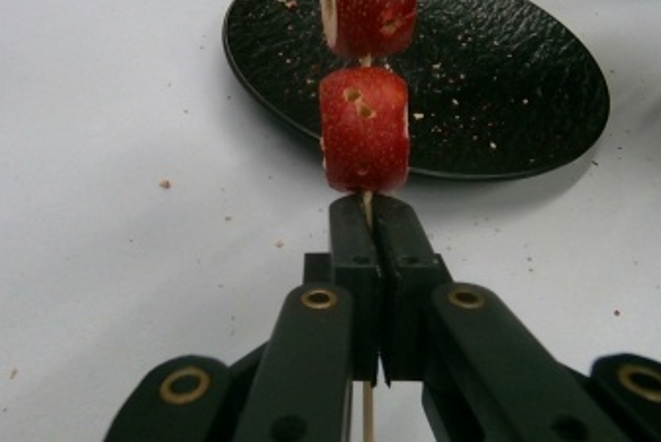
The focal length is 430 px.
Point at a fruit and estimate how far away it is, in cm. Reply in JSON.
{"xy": [365, 140], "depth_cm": 8.6}
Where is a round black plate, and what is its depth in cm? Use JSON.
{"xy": [501, 73], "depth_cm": 24.4}
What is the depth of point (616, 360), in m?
0.06
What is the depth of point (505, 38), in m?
0.27
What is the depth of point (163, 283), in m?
0.15
